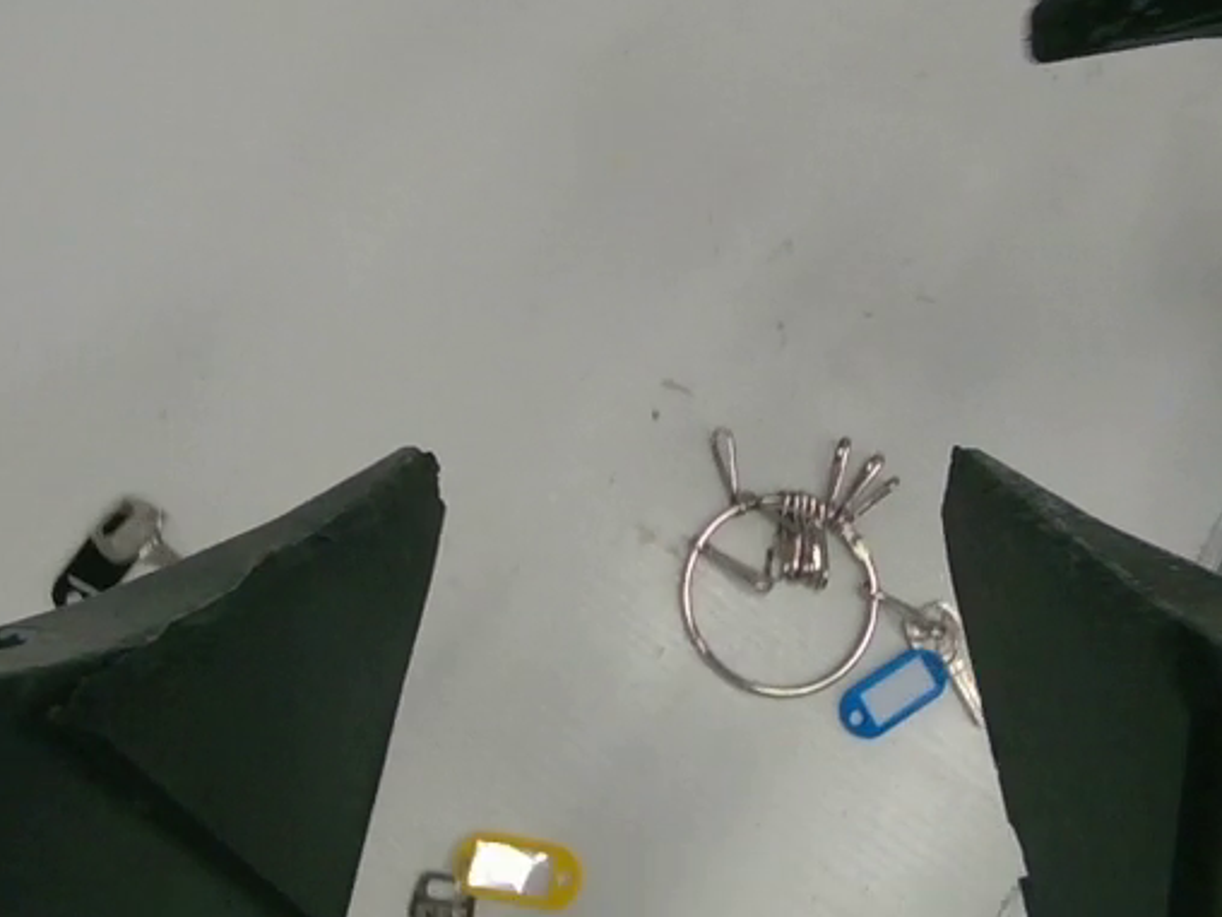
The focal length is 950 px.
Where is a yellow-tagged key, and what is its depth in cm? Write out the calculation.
Pixel: (508, 870)
Opposite edges: (455, 860), (581, 880)
Apparent size = √((581 - 455)² + (880 - 860)²) = 128 px
True size ≈ 4.9 cm
Distance from the camera = focal length × true size / apparent size = 950 × 4.9 / 128 = 36.4 cm
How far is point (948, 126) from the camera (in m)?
0.486
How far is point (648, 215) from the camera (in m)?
0.453
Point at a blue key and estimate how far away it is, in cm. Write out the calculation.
Pixel: (893, 691)
Opposite edges: (846, 724), (942, 660)
Apparent size = √((942 - 846)² + (724 - 660)²) = 115 px
True size ≈ 4.9 cm
Distance from the camera = focal length × true size / apparent size = 950 × 4.9 / 115 = 40.5 cm
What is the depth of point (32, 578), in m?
0.375
